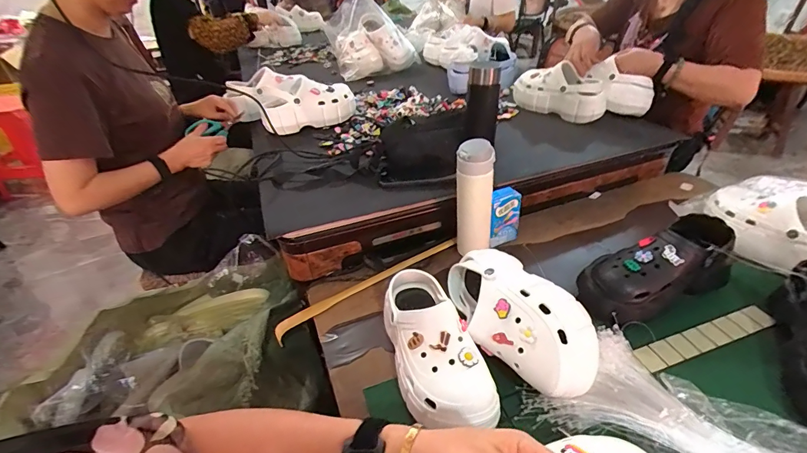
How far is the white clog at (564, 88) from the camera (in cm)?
107.3
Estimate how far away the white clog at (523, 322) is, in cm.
56.9
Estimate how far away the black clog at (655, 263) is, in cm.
65.0
